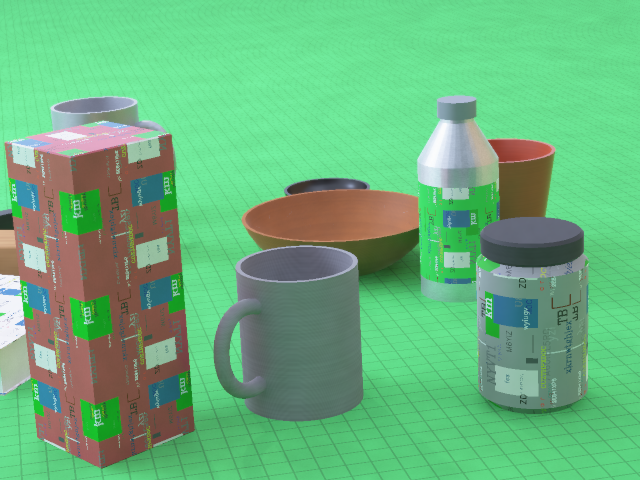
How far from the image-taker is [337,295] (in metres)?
0.890

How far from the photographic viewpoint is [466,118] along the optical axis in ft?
3.553

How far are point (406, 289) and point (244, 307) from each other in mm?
288

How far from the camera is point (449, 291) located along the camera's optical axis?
1106 mm

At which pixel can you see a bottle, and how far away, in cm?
(455,201), 108.4 cm

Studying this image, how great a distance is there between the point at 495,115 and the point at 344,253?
87.8 cm

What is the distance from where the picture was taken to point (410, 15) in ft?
8.777

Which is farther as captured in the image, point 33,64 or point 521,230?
point 33,64

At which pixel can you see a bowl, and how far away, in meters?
(340, 223), 1.268 meters

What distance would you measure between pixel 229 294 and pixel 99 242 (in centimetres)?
33.9

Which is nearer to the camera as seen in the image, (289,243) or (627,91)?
(289,243)

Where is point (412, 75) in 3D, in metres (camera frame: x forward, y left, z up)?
(2.067, -0.133, 0.236)

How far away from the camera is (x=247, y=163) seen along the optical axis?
158.8 cm

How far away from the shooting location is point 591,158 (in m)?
1.534

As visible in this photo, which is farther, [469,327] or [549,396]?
[469,327]

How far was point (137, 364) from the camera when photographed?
855 mm

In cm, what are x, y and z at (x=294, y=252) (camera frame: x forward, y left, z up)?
(95.0, 1.7, -0.8)

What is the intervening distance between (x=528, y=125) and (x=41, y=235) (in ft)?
3.182

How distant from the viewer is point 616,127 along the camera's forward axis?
167.4cm
